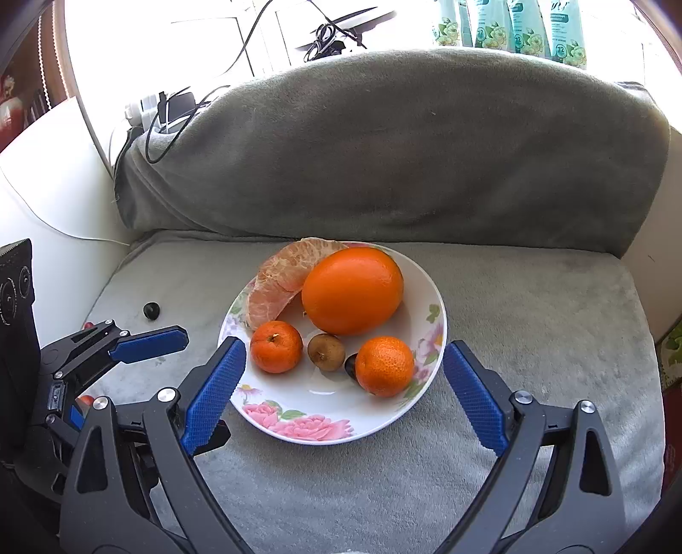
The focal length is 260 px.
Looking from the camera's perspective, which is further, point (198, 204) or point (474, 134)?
point (198, 204)

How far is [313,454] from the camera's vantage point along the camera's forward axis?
14.8 cm

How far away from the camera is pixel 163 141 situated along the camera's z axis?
228mm

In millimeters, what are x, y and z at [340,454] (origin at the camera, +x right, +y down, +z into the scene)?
(-1, 125, 145)

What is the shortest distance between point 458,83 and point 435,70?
0.79 inches

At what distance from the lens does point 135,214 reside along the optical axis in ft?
1.252

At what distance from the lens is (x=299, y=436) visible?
13.4cm

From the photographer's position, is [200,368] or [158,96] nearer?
[200,368]

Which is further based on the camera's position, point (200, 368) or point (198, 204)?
point (198, 204)

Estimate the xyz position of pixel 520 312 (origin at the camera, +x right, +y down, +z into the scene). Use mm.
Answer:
(152, 37, 186)

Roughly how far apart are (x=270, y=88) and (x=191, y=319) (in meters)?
0.257

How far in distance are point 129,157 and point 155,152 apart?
158 millimetres

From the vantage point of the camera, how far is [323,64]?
17.1cm

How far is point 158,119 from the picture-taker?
292 mm

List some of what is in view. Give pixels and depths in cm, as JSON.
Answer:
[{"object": "flowered plate", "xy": [435, 341], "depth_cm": 16.2}, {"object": "brown fruit", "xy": [326, 348], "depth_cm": 17.8}, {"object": "grey sofa seat", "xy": [533, 324], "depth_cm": 17.4}]

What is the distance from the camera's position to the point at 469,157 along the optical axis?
0.625 ft

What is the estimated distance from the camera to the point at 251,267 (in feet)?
0.994

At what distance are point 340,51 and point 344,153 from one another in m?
0.112
